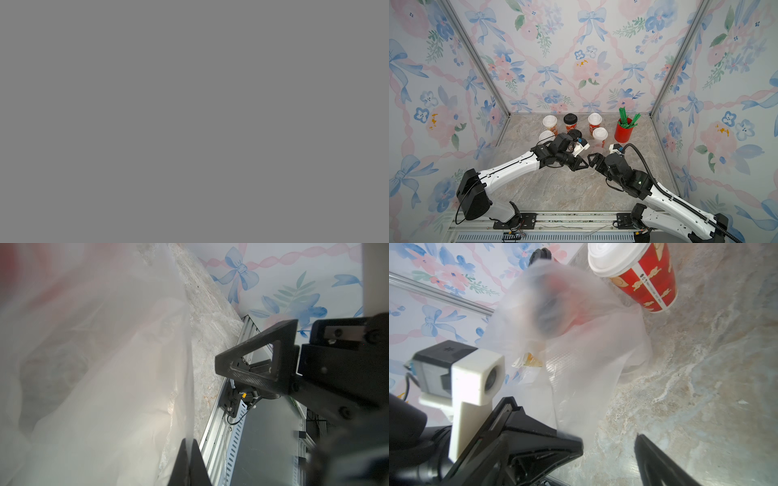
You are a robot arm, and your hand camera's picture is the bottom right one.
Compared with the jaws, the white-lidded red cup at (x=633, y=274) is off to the right.
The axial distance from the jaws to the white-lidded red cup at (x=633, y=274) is 14.2cm.
